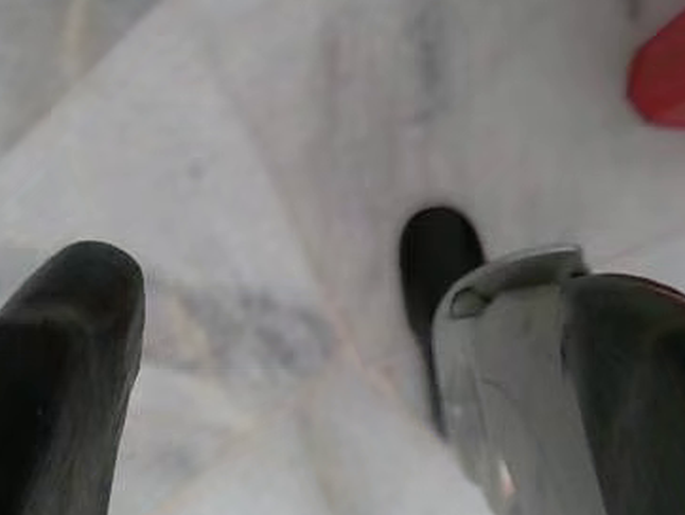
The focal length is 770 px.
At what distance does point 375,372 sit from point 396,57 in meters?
0.257

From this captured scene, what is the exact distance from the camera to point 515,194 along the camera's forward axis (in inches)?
24.73

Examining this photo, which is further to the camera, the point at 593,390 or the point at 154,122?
the point at 154,122

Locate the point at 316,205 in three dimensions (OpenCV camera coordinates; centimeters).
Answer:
(-2.2, -4.3, 63.5)

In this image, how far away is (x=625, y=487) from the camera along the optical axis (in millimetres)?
85

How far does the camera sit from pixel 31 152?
645 millimetres

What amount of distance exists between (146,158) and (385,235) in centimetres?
21.0

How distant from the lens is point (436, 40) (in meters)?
0.630

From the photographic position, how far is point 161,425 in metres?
0.643

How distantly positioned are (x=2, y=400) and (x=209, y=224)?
582mm

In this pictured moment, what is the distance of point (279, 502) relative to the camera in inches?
25.18

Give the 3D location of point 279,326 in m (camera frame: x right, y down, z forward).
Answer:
(-0.054, 0.057, 0.637)

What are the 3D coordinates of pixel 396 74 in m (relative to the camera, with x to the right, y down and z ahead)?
(0.043, -0.149, 0.632)

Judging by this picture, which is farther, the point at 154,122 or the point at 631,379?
the point at 154,122

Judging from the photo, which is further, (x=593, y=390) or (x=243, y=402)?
(x=243, y=402)

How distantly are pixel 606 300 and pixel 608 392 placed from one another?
0.038 feet

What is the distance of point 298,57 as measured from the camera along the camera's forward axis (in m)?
0.634

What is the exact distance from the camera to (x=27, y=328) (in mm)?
74

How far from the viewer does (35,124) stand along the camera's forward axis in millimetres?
644

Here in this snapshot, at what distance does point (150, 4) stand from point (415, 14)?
222 millimetres

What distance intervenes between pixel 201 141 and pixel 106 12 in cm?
13.8
